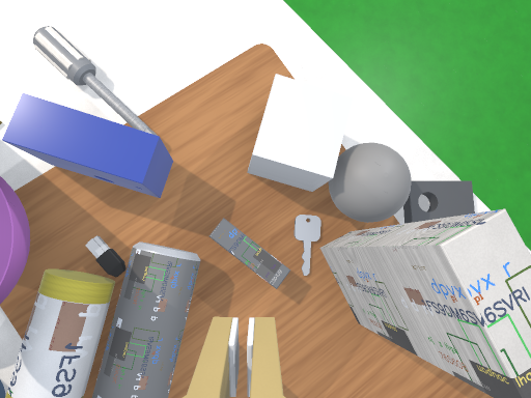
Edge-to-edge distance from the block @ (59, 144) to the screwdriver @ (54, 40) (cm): 0.6
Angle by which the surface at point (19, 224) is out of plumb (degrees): 4
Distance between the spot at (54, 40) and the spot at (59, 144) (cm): 11.7
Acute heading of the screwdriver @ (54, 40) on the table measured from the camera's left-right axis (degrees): 43
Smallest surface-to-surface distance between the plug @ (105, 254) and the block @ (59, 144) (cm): 4.6
